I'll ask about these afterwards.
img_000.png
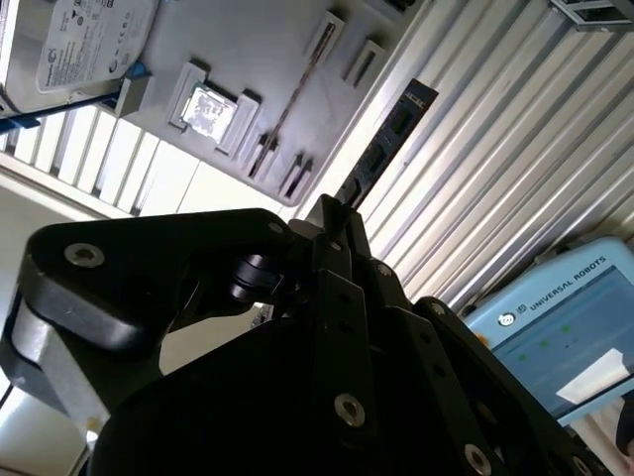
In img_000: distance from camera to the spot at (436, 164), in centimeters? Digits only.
36
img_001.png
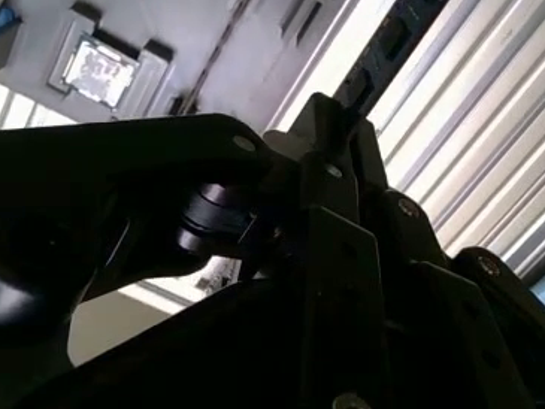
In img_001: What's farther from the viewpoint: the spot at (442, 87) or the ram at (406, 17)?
spot at (442, 87)
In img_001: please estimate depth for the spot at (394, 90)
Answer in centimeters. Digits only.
37
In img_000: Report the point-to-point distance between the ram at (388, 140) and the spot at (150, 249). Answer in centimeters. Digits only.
9
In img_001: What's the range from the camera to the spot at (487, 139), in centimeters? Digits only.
38
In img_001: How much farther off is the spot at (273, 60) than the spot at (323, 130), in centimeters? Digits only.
22
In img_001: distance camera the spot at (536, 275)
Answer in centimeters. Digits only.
44
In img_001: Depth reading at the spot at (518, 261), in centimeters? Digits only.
44
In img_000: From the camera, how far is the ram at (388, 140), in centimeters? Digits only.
14
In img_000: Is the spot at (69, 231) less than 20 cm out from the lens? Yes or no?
Yes
